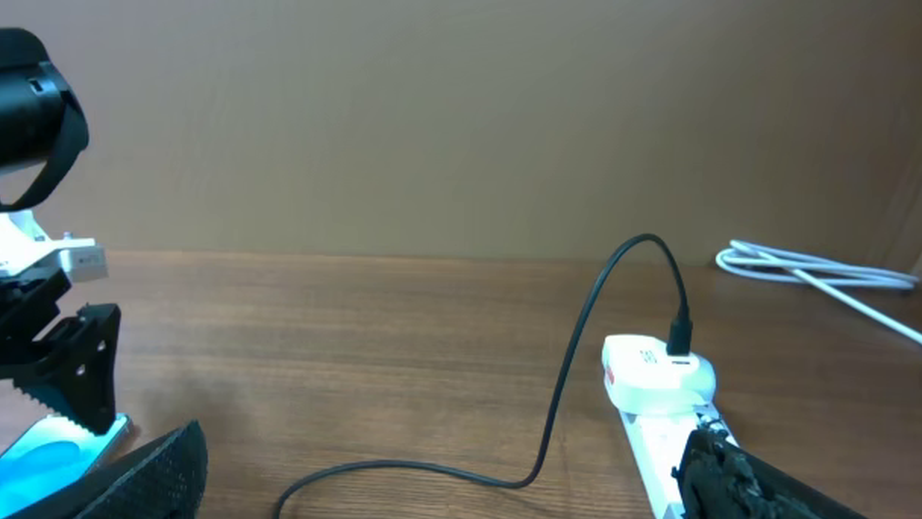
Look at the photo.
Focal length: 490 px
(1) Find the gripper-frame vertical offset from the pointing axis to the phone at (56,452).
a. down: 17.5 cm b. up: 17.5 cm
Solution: a
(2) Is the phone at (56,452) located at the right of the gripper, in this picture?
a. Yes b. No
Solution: b
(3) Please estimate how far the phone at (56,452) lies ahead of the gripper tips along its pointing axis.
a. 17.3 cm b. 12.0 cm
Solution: a
